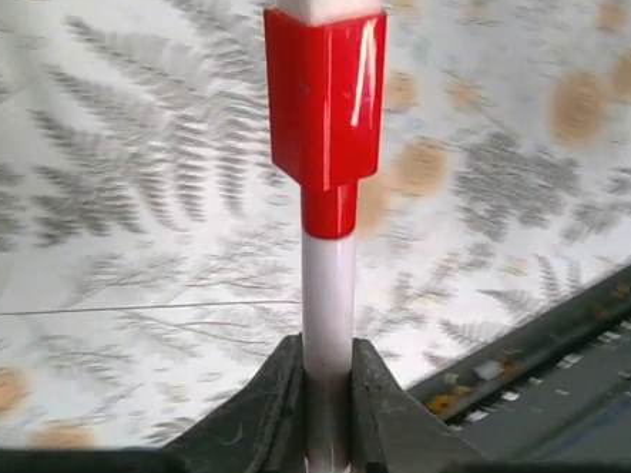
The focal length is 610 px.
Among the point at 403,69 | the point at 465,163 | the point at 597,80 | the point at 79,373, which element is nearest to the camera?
the point at 79,373

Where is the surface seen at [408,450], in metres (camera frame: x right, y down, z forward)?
(0.012, 0.027, 0.077)

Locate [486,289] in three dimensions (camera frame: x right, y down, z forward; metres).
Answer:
(0.097, 0.031, 0.343)

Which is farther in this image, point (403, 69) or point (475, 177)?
point (475, 177)

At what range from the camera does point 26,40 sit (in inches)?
9.17

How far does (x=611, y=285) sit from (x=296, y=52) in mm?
376

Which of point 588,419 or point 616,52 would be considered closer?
point 616,52

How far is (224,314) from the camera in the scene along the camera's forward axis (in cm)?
28.6

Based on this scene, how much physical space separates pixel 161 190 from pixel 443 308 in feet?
0.541

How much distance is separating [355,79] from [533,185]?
28.6cm

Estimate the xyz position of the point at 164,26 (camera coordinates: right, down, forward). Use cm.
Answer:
(-6.0, -8.3, 25.0)

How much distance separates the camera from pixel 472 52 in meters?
0.307

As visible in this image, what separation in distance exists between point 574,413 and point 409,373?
14.1 cm

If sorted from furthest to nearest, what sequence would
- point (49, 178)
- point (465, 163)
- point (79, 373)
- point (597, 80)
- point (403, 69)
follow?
point (597, 80)
point (465, 163)
point (403, 69)
point (79, 373)
point (49, 178)

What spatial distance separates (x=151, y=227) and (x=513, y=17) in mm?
206

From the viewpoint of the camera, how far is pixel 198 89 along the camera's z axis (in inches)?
10.25

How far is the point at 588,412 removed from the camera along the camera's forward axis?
40.0cm

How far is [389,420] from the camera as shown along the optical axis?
3.50 inches

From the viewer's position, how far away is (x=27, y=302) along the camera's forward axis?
0.252m

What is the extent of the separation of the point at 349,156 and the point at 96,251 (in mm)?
198

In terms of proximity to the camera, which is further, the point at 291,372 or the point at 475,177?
the point at 475,177

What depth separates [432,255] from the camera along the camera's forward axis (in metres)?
0.324

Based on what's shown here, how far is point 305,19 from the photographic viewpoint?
76 mm
